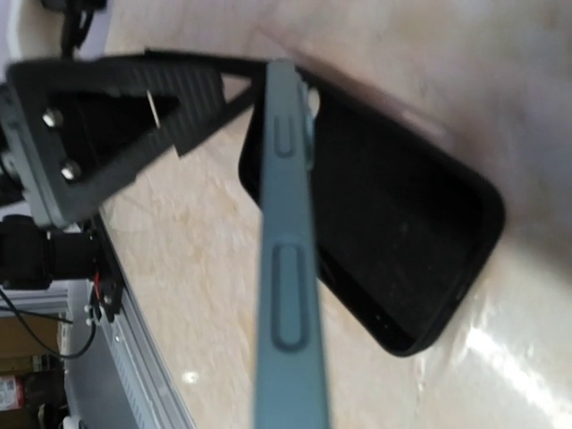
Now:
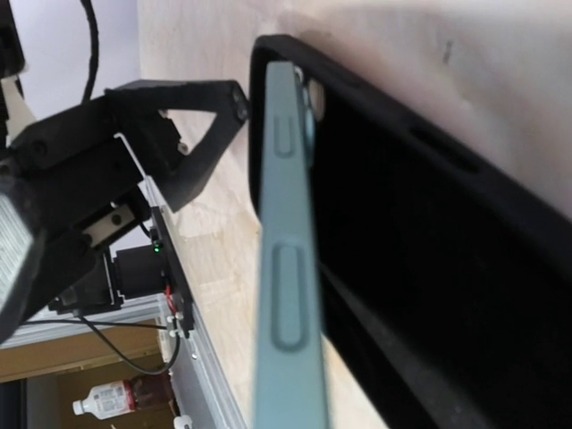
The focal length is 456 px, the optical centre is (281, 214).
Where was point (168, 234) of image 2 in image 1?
[103, 225]
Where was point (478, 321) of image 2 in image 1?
[426, 237]
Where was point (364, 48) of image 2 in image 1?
[367, 82]
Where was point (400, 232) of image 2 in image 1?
[379, 191]
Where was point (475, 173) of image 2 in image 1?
[433, 154]
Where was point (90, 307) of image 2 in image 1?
[20, 281]
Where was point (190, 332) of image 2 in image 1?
[116, 316]
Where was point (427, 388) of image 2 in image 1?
[385, 292]
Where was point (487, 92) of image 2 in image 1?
[444, 115]
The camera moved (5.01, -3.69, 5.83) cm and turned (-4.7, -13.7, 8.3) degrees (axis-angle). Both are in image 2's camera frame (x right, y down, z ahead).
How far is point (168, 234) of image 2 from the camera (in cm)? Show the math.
Same point in image 1: (103, 225)
Lens distortion: too large to triangulate
Depth by eye: about 55.9 cm
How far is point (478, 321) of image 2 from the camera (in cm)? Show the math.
Same point in image 1: (426, 237)
Lens distortion: too large to triangulate
Depth by eye: about 8.8 cm
